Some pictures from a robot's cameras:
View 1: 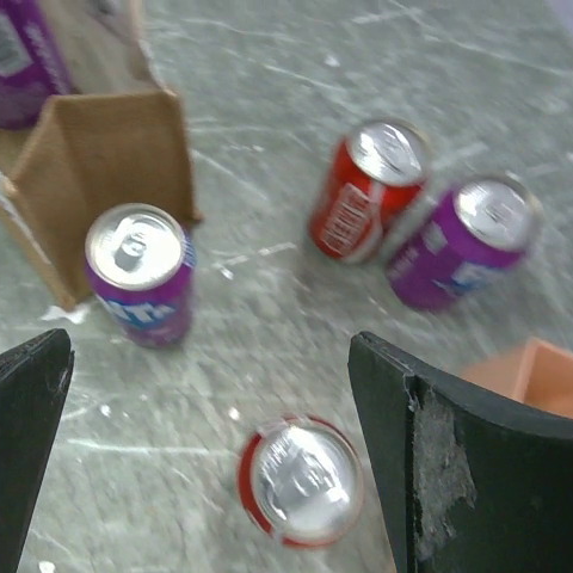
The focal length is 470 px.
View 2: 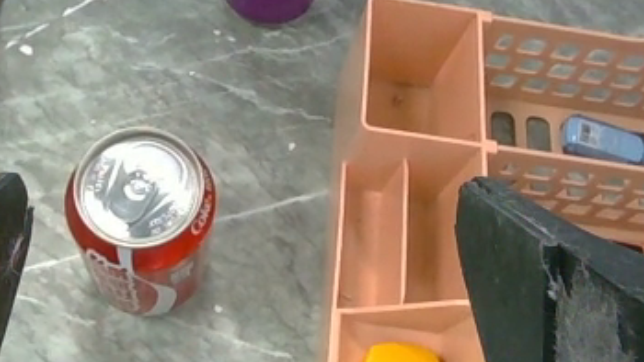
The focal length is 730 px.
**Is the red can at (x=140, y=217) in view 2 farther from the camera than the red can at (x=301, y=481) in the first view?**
yes

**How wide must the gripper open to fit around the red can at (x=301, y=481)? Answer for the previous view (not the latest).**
2.5 inches

